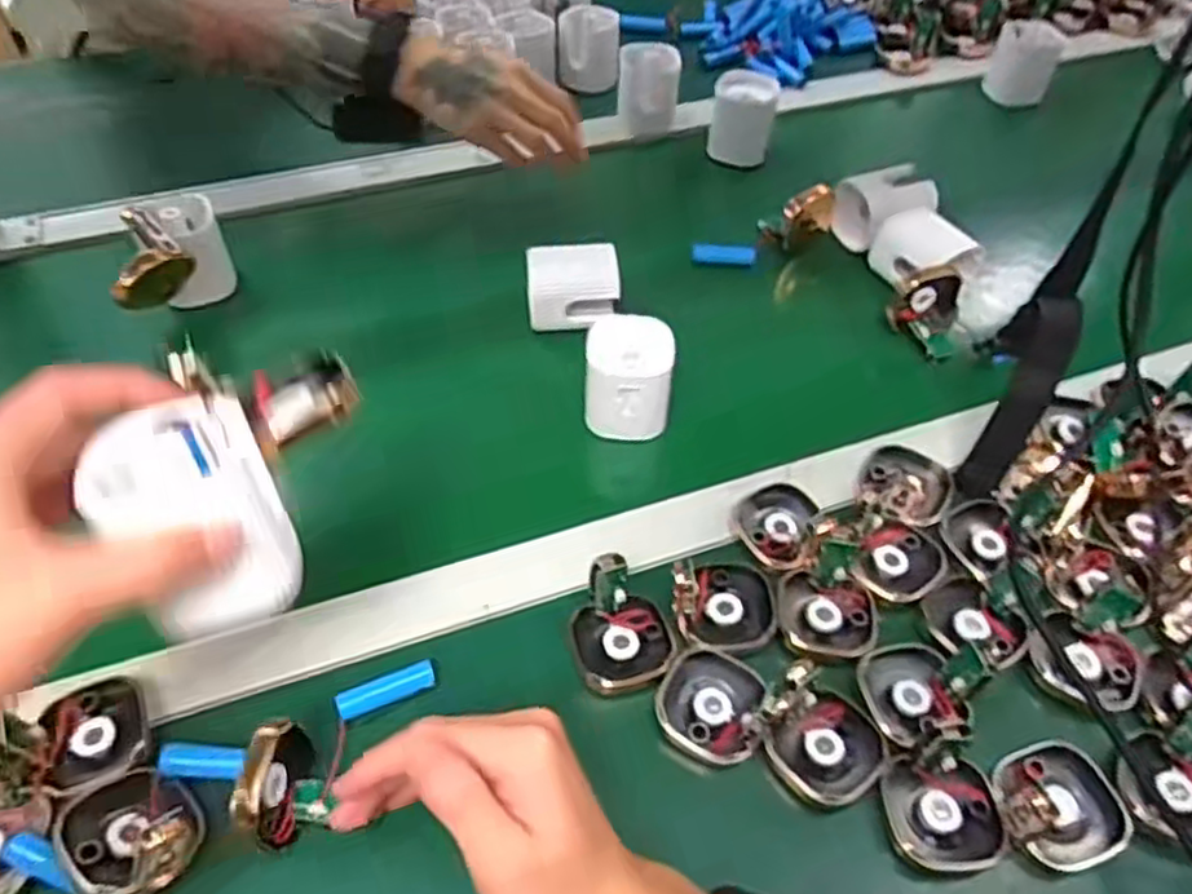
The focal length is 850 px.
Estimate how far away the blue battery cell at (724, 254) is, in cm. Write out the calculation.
Opposite edges: (691, 252), (756, 257)
Physical span ~ 5.4 cm
Span in the image = sqrt((756 - 691)**2 + (257 - 252)**2) = 65 px
Depth = focal length * physical span / span in the image = 850 * 5.4 / 65 = 70.6 cm
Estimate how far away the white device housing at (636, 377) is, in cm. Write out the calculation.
Opposite edges: (630, 314), (630, 442)
Physical span ~ 8.3 cm
Span in the image = 442 - 314 = 128 px
Depth = focal length * physical span / span in the image = 850 * 8.3 / 128 = 55.1 cm
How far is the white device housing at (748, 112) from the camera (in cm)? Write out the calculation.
Opposite edges: (752, 70), (731, 167)
Physical span ~ 9.3 cm
Span in the image = sqrt((752 - 731)**2 + (167 - 70)**2) = 99 px
Depth = focal length * physical span / span in the image = 850 * 9.3 / 99 = 79.8 cm
